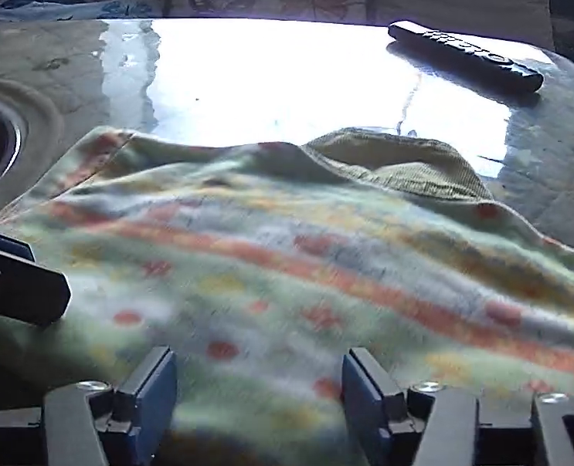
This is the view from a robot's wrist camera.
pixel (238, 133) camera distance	35.1 cm
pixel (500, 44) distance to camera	57.8 cm
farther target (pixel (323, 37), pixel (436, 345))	Pixel (323, 37)
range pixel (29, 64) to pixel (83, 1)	132.3 cm
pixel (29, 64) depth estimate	45.2 cm
